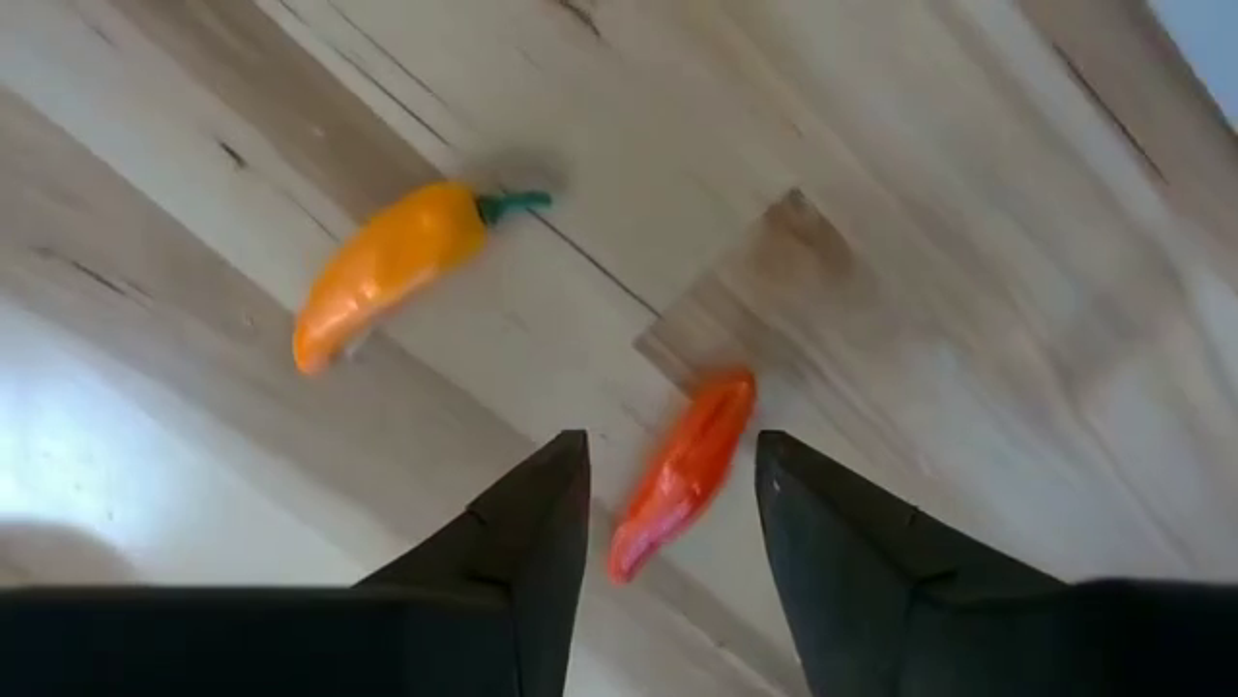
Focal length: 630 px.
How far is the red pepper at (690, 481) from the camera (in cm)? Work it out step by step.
True span ≈ 1.4 cm
Endpoints: (655, 458), (712, 495)
Apparent span = √((712 − 655)² + (495 − 458)²) = 68 px
Depth = focal length × true span / apparent span = 630 × 1.4 / 68 = 13.0 cm
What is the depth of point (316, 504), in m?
0.145
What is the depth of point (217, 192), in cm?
11.9
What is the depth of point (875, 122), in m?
0.108
